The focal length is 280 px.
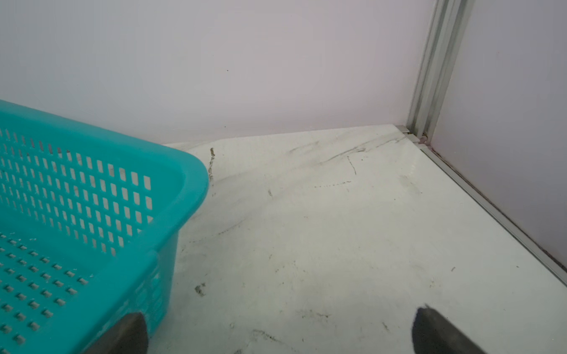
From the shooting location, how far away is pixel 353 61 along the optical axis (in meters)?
0.399

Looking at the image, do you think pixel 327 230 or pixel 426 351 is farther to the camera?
pixel 327 230

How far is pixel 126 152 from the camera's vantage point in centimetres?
17.6

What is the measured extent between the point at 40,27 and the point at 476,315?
495 mm

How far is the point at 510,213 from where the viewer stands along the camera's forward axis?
13.25 inches

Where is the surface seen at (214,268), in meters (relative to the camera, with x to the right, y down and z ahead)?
(-0.056, 0.068, 0.230)

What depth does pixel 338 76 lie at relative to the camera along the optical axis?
40.7 cm

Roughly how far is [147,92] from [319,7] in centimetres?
24.7

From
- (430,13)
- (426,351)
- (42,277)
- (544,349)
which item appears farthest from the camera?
(430,13)

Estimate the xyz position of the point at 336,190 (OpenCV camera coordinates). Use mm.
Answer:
(58, 13, 315)

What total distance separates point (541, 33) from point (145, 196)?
38.2 centimetres

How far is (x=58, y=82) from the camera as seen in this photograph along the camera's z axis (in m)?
0.340

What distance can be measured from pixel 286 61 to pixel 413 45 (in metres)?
0.187

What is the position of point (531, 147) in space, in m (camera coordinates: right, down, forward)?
(0.257, -0.030, 0.299)

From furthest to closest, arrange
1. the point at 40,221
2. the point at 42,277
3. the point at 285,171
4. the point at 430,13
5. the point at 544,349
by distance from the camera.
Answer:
the point at 430,13 → the point at 285,171 → the point at 40,221 → the point at 42,277 → the point at 544,349

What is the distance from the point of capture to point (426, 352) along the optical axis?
91 millimetres

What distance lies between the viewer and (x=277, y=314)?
0.205 m

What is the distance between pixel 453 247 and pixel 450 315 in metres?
0.067

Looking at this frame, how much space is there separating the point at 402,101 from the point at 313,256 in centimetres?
31.4

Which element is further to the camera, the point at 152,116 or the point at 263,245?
the point at 152,116

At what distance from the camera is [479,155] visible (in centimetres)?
36.6

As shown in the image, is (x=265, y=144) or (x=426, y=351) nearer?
(x=426, y=351)

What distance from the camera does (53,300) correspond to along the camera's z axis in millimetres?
209
